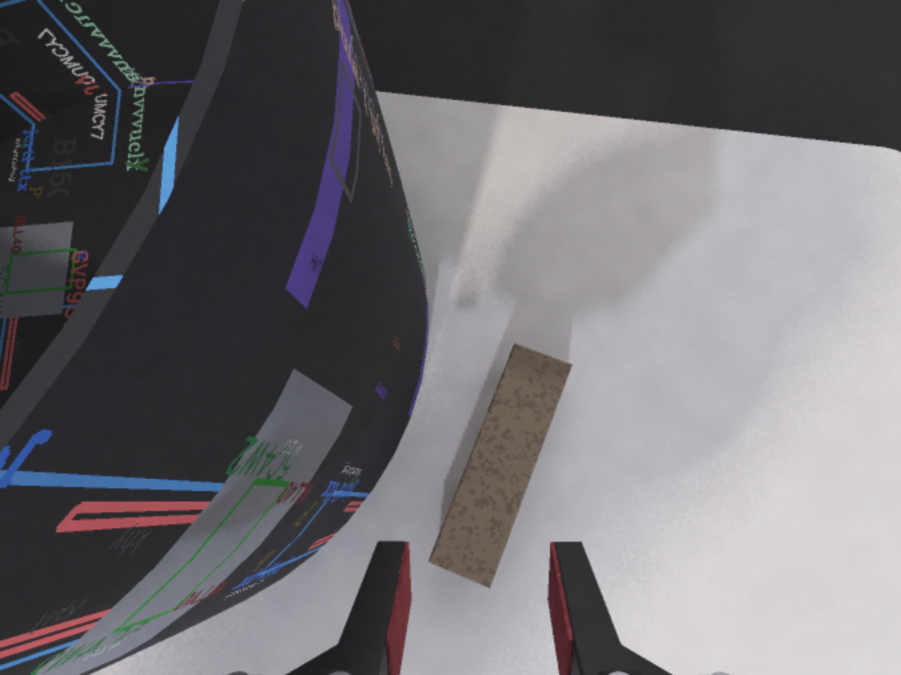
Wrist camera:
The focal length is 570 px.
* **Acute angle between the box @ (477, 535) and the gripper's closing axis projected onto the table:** 68 deg
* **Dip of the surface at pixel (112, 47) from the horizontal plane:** 87 deg
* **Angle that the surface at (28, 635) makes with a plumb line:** 1 deg
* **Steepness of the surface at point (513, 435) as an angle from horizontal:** 0 deg
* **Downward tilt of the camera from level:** 73 deg
